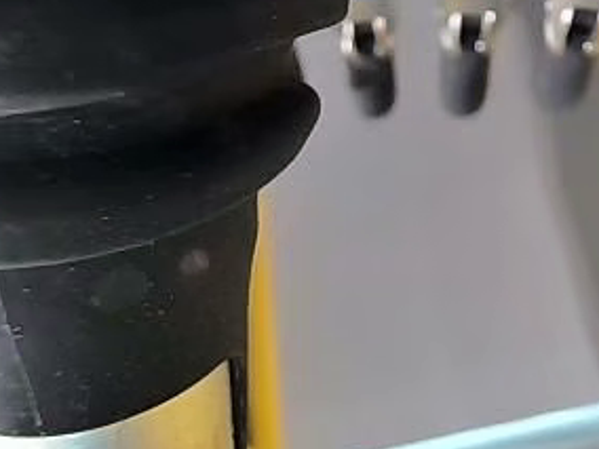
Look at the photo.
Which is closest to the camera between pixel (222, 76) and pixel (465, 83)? Closer: pixel (222, 76)
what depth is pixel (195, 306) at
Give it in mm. It's roughly 77 millimeters from the lens.
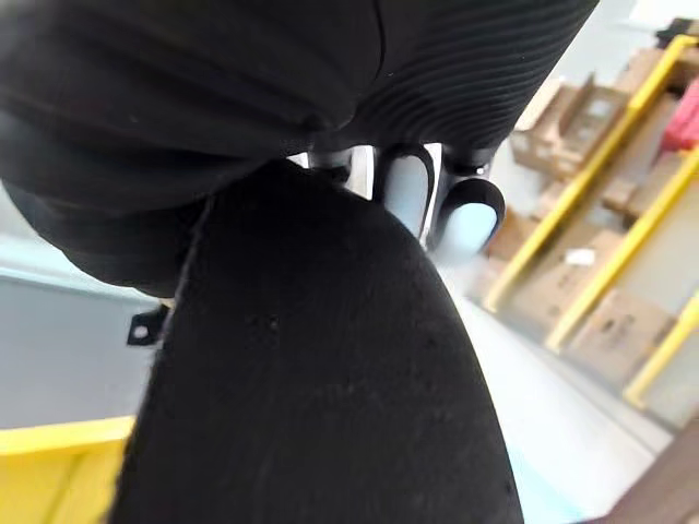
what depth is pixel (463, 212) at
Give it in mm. It's roughly 116 millimeters from the lens.
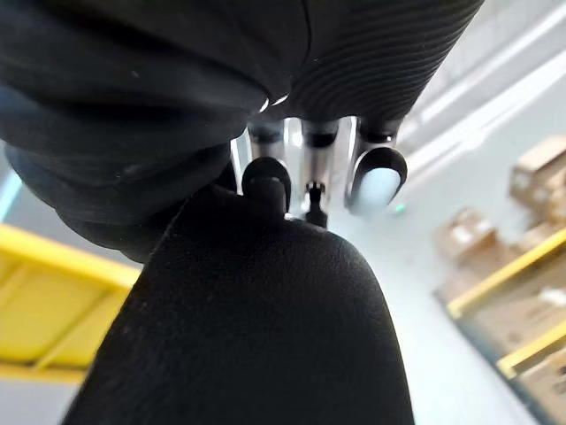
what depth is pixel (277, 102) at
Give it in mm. It's roughly 74 millimeters from the lens.
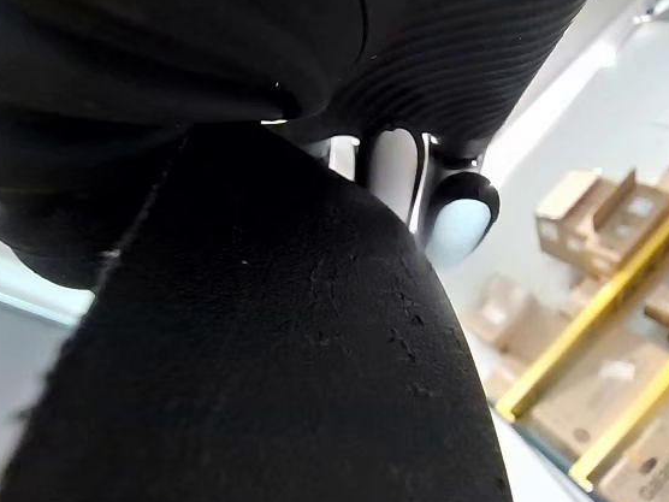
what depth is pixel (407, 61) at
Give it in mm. It's roughly 81 millimeters from the lens.
